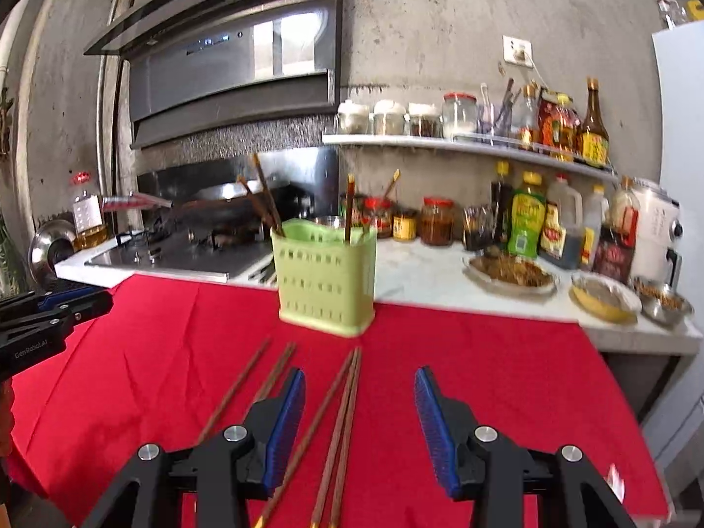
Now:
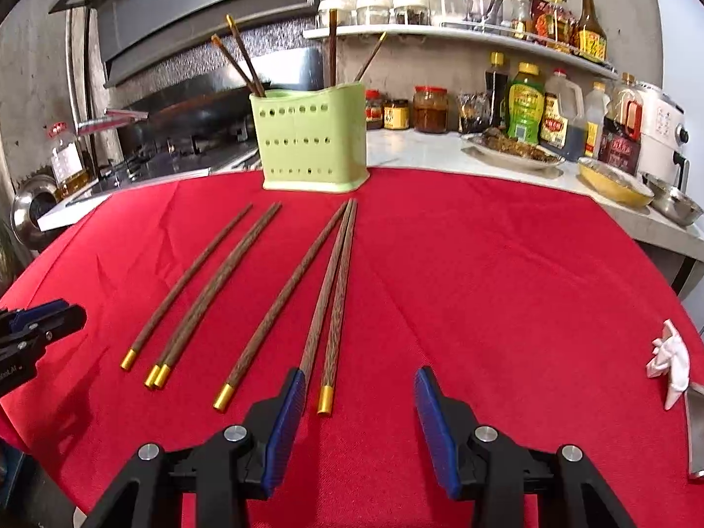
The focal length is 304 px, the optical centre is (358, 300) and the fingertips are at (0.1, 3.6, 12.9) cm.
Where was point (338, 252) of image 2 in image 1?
[343, 415]
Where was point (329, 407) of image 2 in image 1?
out of view
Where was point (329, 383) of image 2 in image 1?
[335, 527]
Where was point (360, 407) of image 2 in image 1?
out of view
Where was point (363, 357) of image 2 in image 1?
[360, 509]
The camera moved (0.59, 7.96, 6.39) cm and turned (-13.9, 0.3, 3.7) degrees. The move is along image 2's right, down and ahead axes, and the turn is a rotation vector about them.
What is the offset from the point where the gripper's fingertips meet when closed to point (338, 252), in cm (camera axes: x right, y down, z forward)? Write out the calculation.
Same point in image 1: (343, 415)
Lens distortion: too large to triangulate
Estimated depth ≈ 24.8 cm
Right of the camera = (x − centre x) × depth ÷ focal length = (338 − 358) × 24.8 ÷ 304 = -1.6 cm
Down from the camera = (y − centre y) × depth ÷ focal length = (252 − 300) × 24.8 ÷ 304 = -3.9 cm
From the fingertips = (right, down, depth) − fingertips = (-1.6, -3.9, 24.8) − (0.1, 3.6, 12.9) = (-1.7, -7.5, 11.9) cm
Between the fingers? no
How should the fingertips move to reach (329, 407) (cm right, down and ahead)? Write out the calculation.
Same point in image 1: out of view, so can't triangulate
Estimated depth ≈ 14.3 cm
Right of the camera ≈ -1.4 cm
Down from the camera ≈ 5.3 cm
From the fingertips = (right, down, depth) − fingertips = (-1.4, 5.3, 14.3) − (0.1, 3.6, 12.9) = (-1.5, 1.7, 1.4) cm
Between the fingers? no
